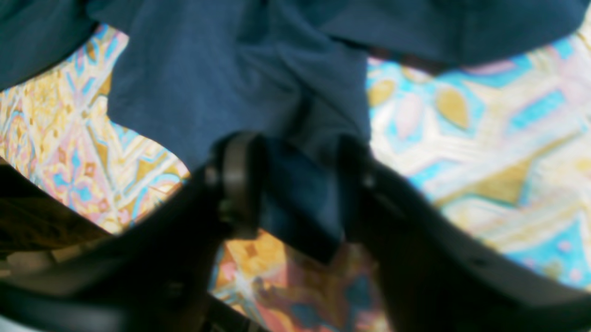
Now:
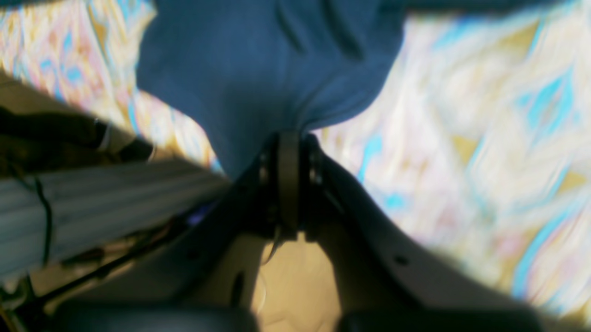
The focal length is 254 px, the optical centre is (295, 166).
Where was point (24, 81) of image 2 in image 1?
[42, 189]
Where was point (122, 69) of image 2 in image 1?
[121, 186]
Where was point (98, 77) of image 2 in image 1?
[101, 191]
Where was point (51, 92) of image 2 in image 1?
[64, 202]
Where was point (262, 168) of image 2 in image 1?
on the gripper
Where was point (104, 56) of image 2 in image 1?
[105, 173]
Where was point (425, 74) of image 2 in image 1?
hidden
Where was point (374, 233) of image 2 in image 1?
on the gripper
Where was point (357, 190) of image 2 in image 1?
on the gripper
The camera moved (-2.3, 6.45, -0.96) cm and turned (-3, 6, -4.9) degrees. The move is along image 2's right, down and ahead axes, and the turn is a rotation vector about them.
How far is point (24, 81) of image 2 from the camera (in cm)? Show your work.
Same point in image 1: (42, 189)
Lens distortion: too large to triangulate
Depth ≈ 22.1 cm
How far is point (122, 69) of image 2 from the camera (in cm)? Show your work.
Same point in image 1: (121, 186)
Lens distortion: small
With the camera's turn undone = (121, 186) rotated by (3, -6, 4.9) degrees = (78, 156)
Parallax in y = 156 - 69 = 87 px
Pixels from centre = 156 - 166 = -10 px
Depth = (focal length · move down - pixels from centre · move ahead) / parallax = (254 · 6.45 - (-10) · (-0.96)) / 87 = (1638.3 - 9.6) / 87 = 1628.7 / 87 = 18.7 cm
